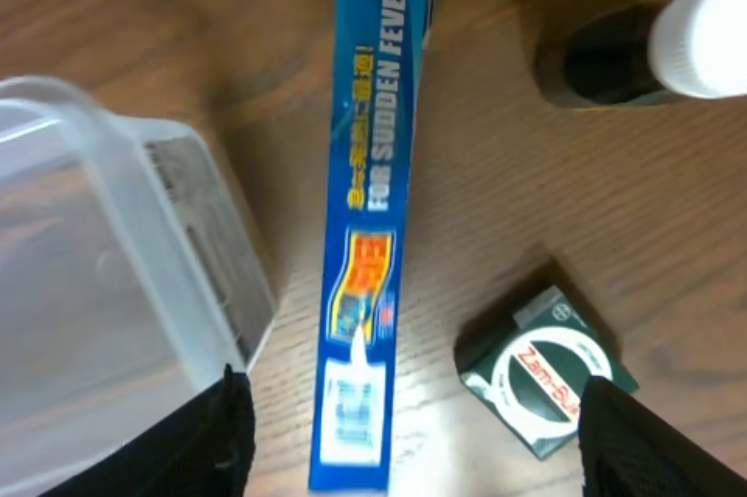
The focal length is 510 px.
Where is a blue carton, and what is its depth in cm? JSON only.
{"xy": [371, 219], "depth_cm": 14.5}
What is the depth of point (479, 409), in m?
0.266
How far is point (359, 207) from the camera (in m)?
0.144
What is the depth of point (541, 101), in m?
0.233
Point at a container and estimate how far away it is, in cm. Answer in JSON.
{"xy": [64, 249], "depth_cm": 24.6}
